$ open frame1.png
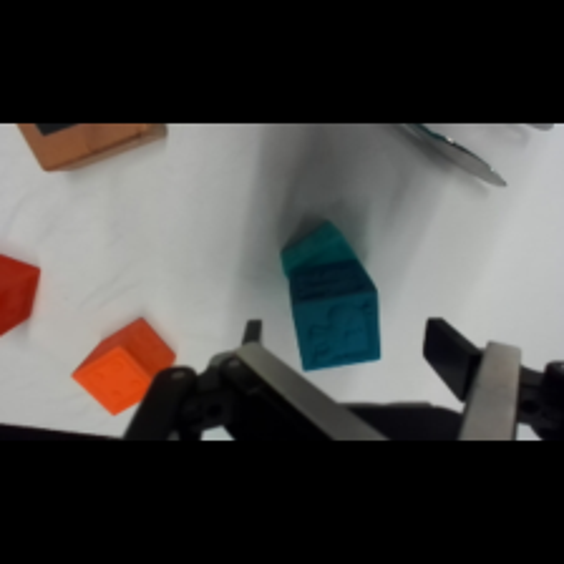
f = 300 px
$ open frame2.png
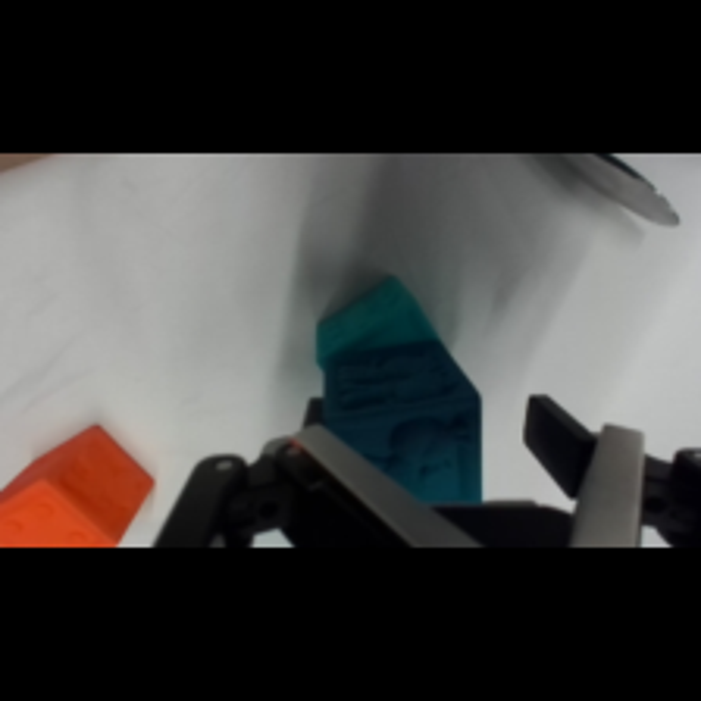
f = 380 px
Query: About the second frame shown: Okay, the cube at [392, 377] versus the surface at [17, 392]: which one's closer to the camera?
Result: the cube at [392, 377]
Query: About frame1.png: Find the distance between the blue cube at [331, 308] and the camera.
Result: approximately 7.6 in
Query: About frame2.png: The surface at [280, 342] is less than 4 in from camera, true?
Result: nope
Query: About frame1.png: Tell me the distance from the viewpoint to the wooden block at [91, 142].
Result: approximately 8.5 in
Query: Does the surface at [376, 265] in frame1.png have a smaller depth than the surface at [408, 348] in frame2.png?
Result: nope
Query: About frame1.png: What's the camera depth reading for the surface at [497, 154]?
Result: approximately 10.4 in
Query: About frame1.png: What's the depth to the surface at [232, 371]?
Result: approximately 4.1 in
